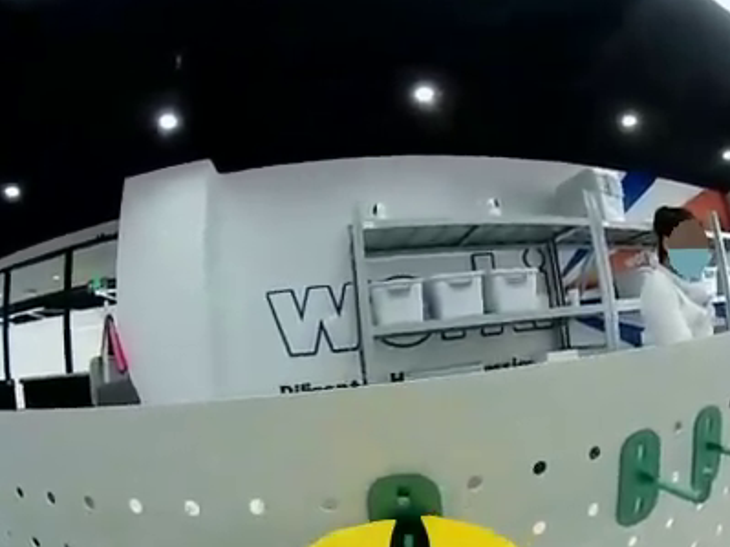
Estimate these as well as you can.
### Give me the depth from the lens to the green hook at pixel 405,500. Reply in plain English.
Depth: 11 centimetres.

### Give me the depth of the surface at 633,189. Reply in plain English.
Depth: 299 centimetres.

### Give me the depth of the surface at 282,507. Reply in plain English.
Depth: 11 centimetres.

